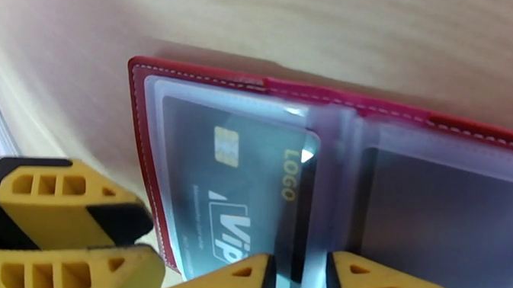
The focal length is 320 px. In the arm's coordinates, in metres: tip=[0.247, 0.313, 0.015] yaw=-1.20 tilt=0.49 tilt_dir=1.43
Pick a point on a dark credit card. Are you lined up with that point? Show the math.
Dark credit card: at (234, 194)
Spot straight below the gripper: (310, 259)
Gap right in the image ≈ -0.026 m
Gap up in the image ≈ 0.018 m
Image right, in the arm's axes = (cos(yaw), sin(yaw)) = (cos(-1.20), sin(-1.20)) = (0.362, -0.932)
Image up, in the arm's axes = (-sin(yaw), cos(yaw)) = (0.932, 0.362)
Move = gap right * image right + gap up * image up = -0.026 * (0.362, -0.932) + 0.018 * (0.932, 0.362) = (0.007, 0.031) m
Goal = tip + move = (0.247, 0.313) + (0.007, 0.031) = (0.254, 0.344) m
Length of the move = sqrt(0.007^2 + 0.031^2) = 0.032 m
Lined up (within 0.02 m)? 0.032 >= 0.02, so no
